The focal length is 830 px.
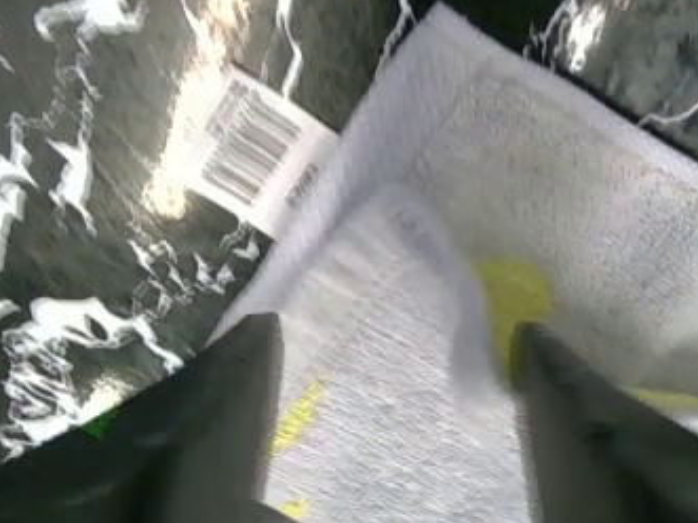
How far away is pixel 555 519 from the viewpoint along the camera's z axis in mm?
111

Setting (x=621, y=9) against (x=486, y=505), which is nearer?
(x=621, y=9)

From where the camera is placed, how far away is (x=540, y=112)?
6.70 inches

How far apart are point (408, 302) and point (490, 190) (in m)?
0.033

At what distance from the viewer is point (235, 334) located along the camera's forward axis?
0.135 m

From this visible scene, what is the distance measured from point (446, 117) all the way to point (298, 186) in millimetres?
37

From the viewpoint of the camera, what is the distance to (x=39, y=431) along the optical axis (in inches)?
8.91

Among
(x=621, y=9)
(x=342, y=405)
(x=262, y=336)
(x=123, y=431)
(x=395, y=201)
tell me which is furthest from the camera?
(x=342, y=405)

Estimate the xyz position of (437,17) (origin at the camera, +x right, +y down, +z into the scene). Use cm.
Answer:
(1.8, -4.9, 16.4)

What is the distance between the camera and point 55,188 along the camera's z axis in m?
0.192

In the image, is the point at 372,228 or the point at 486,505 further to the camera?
the point at 486,505

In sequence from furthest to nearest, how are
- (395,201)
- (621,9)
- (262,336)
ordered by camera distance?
(395,201) > (621,9) > (262,336)

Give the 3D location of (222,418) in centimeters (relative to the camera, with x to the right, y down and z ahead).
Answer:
(-1.5, 1.9, 10.2)

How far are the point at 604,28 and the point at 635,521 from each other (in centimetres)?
11.6

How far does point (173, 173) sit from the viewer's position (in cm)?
18.7

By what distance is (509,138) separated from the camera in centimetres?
17.4

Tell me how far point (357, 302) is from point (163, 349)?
52mm

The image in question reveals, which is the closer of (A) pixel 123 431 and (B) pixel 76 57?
(A) pixel 123 431

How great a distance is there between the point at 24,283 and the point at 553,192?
12.8 centimetres

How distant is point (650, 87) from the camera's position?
6.50 inches

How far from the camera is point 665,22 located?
0.159 m

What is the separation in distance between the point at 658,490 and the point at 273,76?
0.410ft

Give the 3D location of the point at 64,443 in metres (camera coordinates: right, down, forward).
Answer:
(-0.031, 0.020, 0.091)
